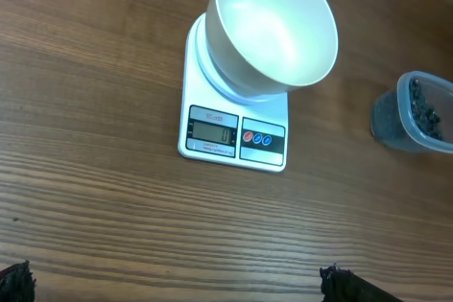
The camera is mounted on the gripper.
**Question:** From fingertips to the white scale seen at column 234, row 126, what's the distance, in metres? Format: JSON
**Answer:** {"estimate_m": 0.316}

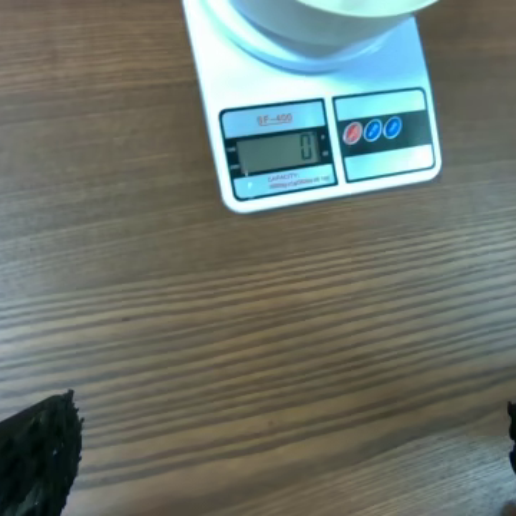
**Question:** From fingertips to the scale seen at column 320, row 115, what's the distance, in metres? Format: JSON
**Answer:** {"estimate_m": 0.233}

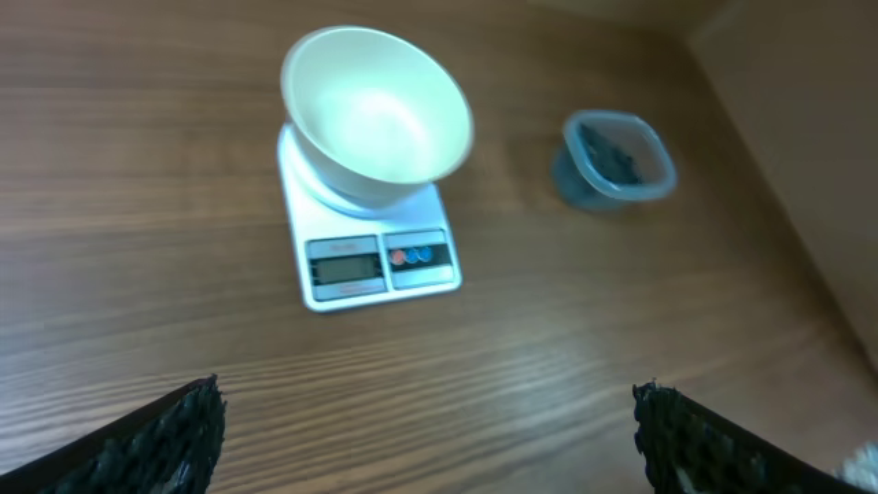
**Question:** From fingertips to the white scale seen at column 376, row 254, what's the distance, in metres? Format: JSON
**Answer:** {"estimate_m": 0.321}

